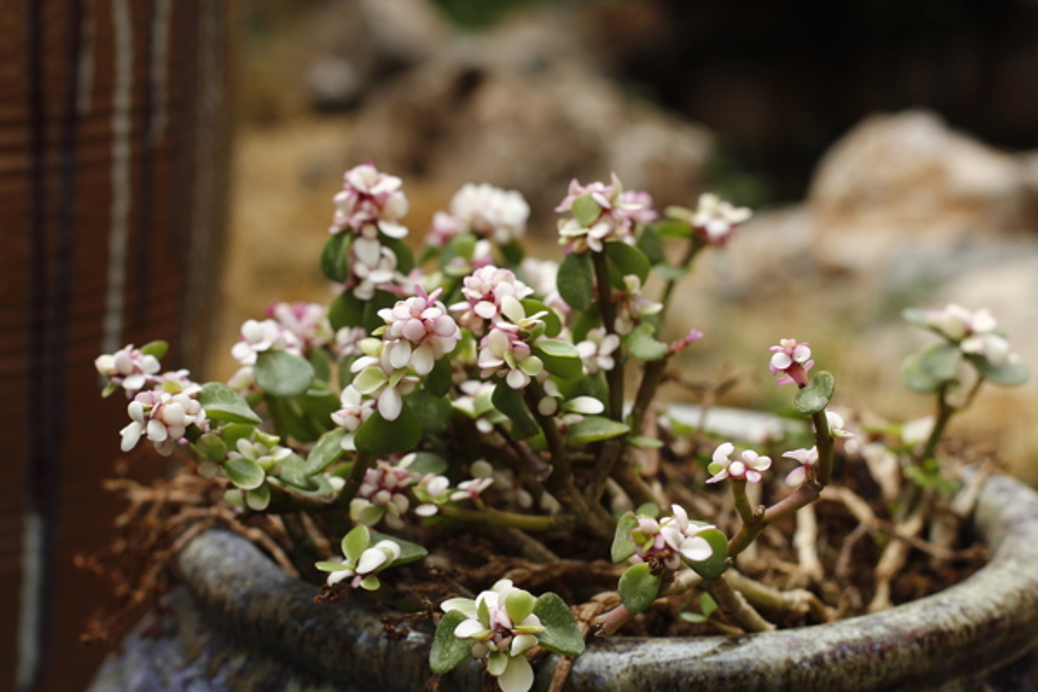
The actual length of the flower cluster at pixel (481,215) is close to 23 millimeters.
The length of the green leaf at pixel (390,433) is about 13 millimeters.
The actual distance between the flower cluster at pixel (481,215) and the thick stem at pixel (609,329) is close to 54 millimeters.
